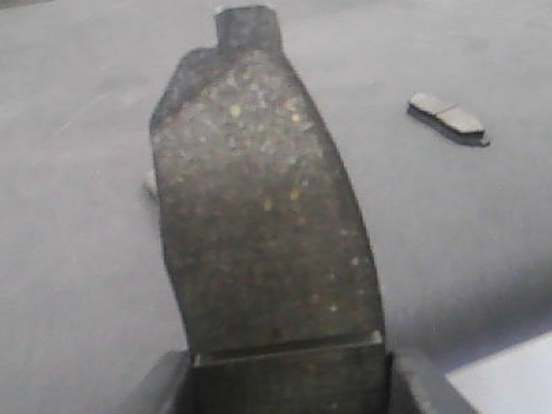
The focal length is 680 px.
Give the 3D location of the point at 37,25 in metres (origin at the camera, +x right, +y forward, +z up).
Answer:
(-0.352, 1.033, 0.269)

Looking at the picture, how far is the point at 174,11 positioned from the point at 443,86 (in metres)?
0.466

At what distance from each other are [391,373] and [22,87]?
823 mm

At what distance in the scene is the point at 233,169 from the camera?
11.4 cm

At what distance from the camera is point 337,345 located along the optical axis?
0.375 ft

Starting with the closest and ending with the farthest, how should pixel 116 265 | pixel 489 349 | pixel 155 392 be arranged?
pixel 155 392
pixel 489 349
pixel 116 265

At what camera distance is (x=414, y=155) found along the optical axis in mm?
663

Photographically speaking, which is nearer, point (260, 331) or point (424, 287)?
point (260, 331)

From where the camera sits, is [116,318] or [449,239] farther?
[449,239]

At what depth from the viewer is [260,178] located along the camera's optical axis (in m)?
0.114

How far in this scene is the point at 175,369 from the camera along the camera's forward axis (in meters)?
0.114

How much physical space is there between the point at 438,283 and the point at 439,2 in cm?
62.7

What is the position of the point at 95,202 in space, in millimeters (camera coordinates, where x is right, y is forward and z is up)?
(-166, 632, 4)

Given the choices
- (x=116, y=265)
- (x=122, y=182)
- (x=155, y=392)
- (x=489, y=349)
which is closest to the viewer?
(x=155, y=392)

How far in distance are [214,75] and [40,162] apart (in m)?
0.619

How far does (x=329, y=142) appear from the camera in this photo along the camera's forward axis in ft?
0.383

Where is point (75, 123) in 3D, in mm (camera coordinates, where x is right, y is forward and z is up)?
(-221, 762, 92)

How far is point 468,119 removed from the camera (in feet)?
2.249

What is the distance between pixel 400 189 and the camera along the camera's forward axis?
2.027 ft

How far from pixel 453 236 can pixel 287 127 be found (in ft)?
1.532

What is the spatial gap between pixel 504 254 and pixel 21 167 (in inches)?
18.41

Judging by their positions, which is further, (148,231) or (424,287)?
(148,231)

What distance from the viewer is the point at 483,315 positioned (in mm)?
498
